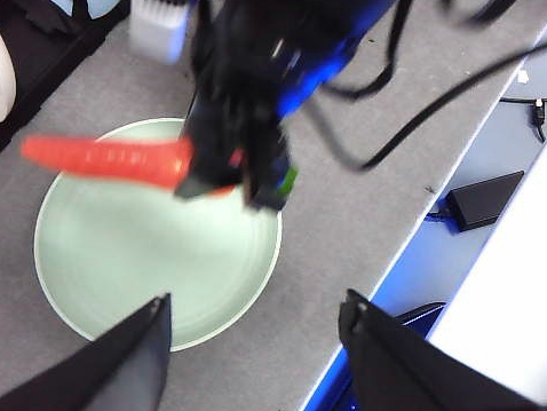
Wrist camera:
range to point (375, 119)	477 mm
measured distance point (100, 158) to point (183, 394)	204 mm
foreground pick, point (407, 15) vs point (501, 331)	Point (501, 331)
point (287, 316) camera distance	413 mm
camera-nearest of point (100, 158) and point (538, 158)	Point (100, 158)
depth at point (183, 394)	394 mm
